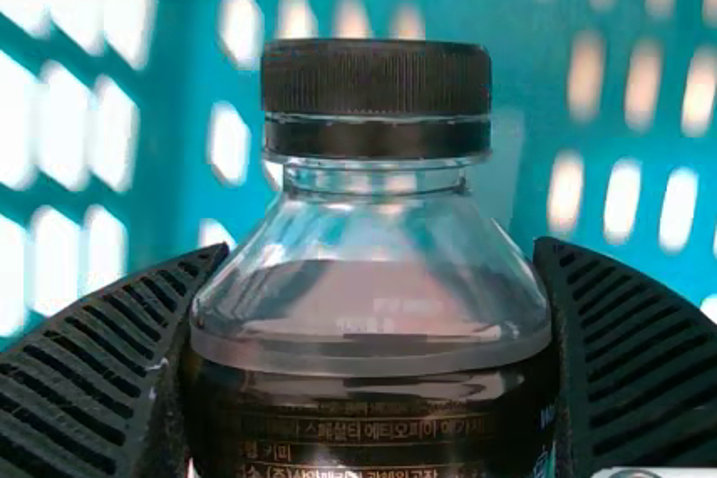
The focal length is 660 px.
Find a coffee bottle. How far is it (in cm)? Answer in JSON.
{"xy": [377, 457], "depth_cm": 8.9}
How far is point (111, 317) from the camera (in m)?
0.104
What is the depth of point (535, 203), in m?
0.209
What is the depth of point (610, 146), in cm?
20.6
